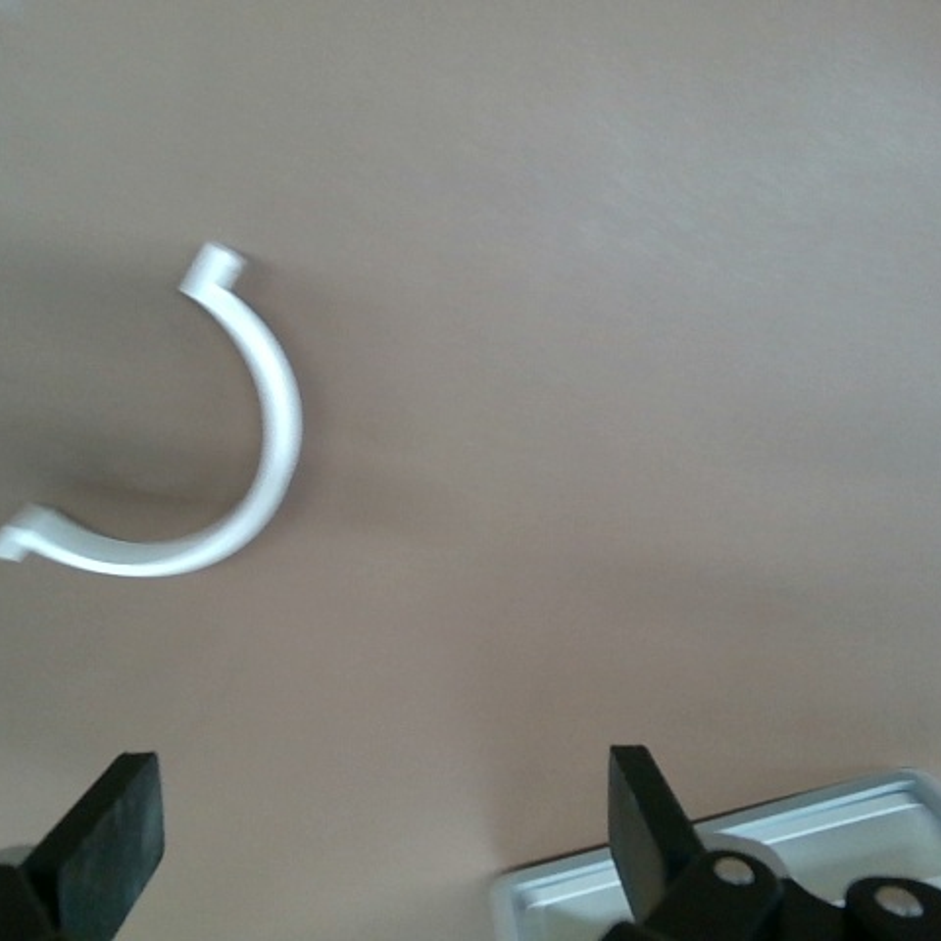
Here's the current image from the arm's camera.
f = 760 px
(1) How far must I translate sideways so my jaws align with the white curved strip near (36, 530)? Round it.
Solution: My estimate is 19 cm to the left.
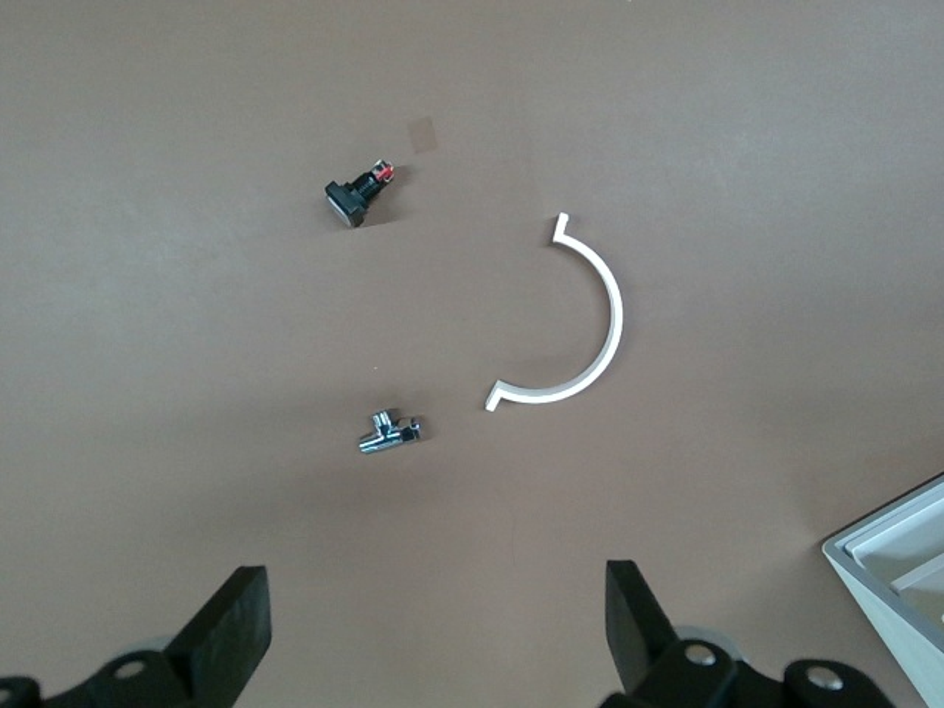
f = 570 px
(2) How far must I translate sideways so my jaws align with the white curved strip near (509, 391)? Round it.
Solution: My estimate is 4 cm to the right.
